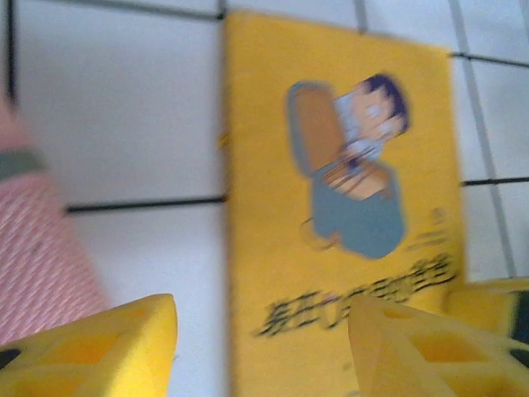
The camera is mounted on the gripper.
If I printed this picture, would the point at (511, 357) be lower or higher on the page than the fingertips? lower
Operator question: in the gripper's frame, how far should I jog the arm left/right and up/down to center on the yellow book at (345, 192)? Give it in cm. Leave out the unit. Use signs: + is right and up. [4.9, -2.3]
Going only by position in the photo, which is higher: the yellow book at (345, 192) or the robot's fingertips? the yellow book at (345, 192)
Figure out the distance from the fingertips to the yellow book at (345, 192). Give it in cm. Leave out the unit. 12.5
